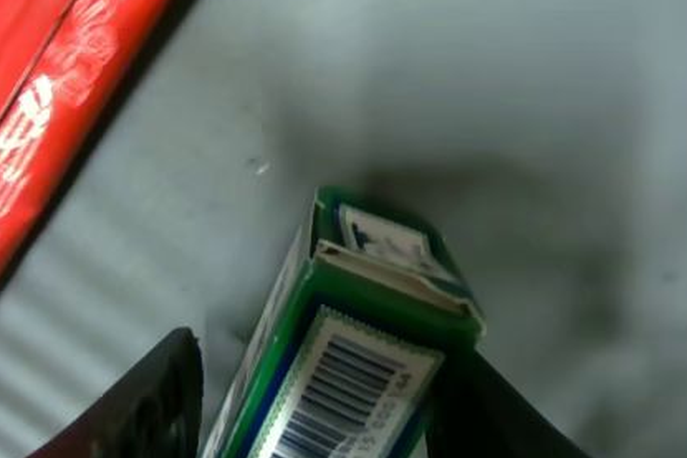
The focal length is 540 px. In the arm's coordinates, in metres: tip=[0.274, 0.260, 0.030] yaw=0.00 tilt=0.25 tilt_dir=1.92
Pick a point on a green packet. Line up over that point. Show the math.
Green packet: pixel (371, 313)
Going straight down, the gripper lands at: (310, 356)
Offset right in the image ≈ 0.010 m
Offset up in the image ≈ 0.021 m
Image right, in the arm's axes = (cos(yaw), sin(yaw)) = (cos(0.00), sin(0.00)) = (1.000, 0.000)
Image up, in the arm's axes = (-sin(yaw), cos(yaw)) = (0.000, 1.000)
Move = offset right * image right + offset up * image up = 0.010 * (1.000, 0.000) + 0.021 * (0.000, 1.000) = (0.010, 0.021) m
Goal = tip + move = (0.274, 0.260) + (0.010, 0.021) = (0.284, 0.281) m
Length of the move = sqrt(0.010^2 + 0.021^2) = 0.023 m
Lined up to begin with (within 0.02 m)? 0.023 >= 0.02, so no
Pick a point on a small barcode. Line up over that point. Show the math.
Small barcode: pixel (353, 377)
Going straight down, the gripper lands at: (310, 356)
Offset right in the image ≈ 0.008 m
Offset up in the image ≈ 0.011 m, ignoring height (the point only appears below the landing spot because of the viewpoint)
Image right, in the arm's axes = (cos(yaw), sin(yaw)) = (cos(0.00), sin(0.00)) = (1.000, 0.000)
Image up, in the arm's axes = (-sin(yaw), cos(yaw)) = (0.000, 1.000)
Move = offset right * image right + offset up * image up = 0.008 * (1.000, 0.000) + 0.011 * (0.000, 1.000) = (0.008, 0.011) m
Goal = tip + move = (0.274, 0.260) + (0.008, 0.011) = (0.282, 0.271) m
Length of the move = sqrt(0.008^2 + 0.011^2) = 0.014 m
Lined up to begin with (within 0.02 m)? 0.014 < 0.02, so yes
